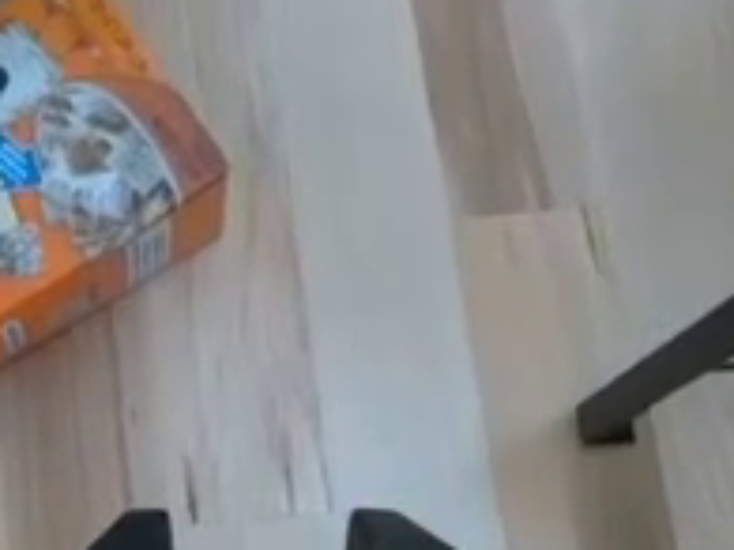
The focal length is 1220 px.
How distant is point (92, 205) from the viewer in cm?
29.9

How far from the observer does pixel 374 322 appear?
35.1 centimetres

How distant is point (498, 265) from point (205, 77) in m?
0.10

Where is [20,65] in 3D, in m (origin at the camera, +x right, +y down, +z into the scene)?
(-0.089, -0.054, 0.307)

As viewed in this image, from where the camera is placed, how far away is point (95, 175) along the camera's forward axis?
0.990 ft

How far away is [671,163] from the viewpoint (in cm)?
38.1

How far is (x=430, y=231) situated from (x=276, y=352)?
0.190ft

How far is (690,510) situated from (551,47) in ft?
0.50

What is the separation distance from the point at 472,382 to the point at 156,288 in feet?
0.30

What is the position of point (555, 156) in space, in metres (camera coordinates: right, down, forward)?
(0.053, -0.034, 0.376)

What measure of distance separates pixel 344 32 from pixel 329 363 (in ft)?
0.34

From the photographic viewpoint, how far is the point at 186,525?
0.32 m

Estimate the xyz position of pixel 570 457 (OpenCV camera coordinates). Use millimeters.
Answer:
(54, 51, 347)

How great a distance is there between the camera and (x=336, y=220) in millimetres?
359

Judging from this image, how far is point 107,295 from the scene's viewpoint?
0.33 m

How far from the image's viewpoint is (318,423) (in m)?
0.34

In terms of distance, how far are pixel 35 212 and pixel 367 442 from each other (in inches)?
4.37

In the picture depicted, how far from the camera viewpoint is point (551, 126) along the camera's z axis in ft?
1.24
